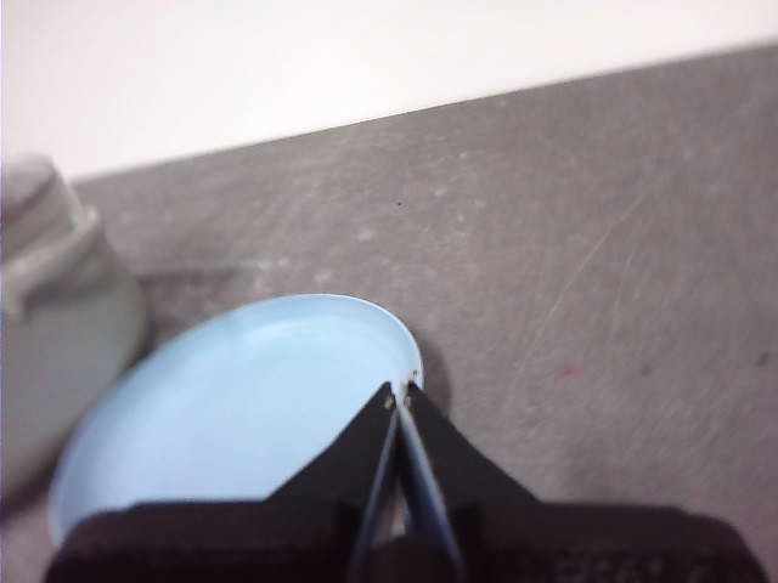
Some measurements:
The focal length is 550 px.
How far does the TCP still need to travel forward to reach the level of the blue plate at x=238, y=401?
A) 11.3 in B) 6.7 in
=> B
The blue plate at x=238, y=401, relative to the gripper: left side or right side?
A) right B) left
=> B
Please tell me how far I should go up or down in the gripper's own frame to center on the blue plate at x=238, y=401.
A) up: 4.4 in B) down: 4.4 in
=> B
